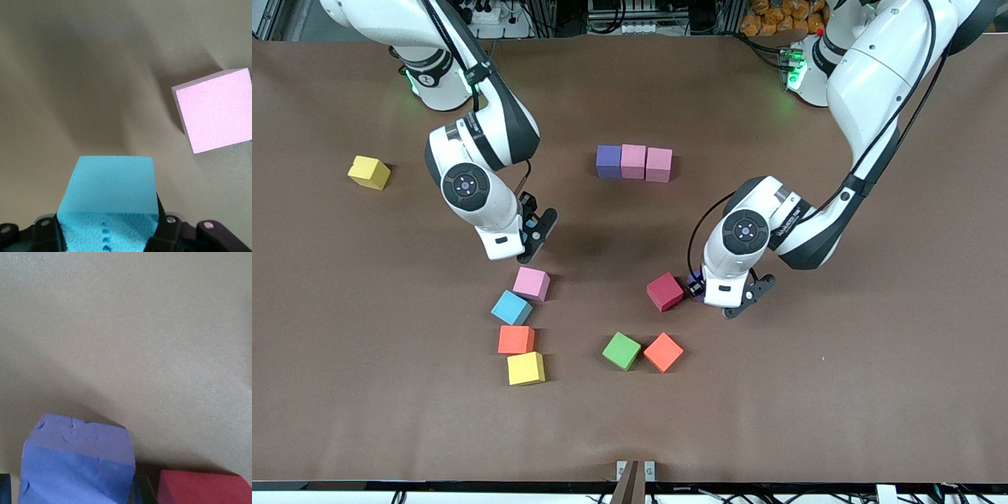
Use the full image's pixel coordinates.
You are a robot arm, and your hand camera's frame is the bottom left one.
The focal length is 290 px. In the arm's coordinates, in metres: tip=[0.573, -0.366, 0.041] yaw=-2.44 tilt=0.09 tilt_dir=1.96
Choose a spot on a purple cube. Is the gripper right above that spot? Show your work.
Purple cube: pixel (73, 483)
Spot straight below the gripper: (71, 495)
Gap right in the image ≈ 0.002 m
Gap up in the image ≈ 0.014 m
Image right, in the arm's axes = (cos(yaw), sin(yaw)) = (cos(-2.44), sin(-2.44)) = (-0.764, -0.645)
Image up, in the arm's axes = (-sin(yaw), cos(yaw)) = (0.645, -0.764)
Move = gap right * image right + gap up * image up = 0.002 * (-0.764, -0.645) + 0.014 * (0.645, -0.764) = (0.008, -0.012) m
Target = tip + move = (0.573, -0.366) + (0.008, -0.012) = (0.581, -0.378) m
Distance to move = sqrt(0.008^2 + (-0.012)^2) = 0.014 m
Lined up (within 0.02 m)? 0.014 < 0.02, so yes
